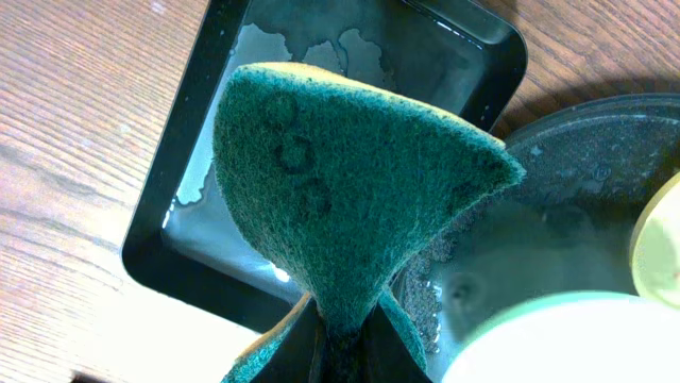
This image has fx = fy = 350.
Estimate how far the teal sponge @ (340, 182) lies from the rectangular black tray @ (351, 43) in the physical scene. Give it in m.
~0.200 m
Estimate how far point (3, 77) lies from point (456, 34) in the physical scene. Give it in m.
~0.323 m
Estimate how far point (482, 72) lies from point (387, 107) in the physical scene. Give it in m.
~0.214 m
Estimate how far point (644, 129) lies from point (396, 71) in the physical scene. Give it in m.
~0.193 m
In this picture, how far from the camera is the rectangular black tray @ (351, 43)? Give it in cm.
~24.1 cm
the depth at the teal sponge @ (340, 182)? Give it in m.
~0.069 m
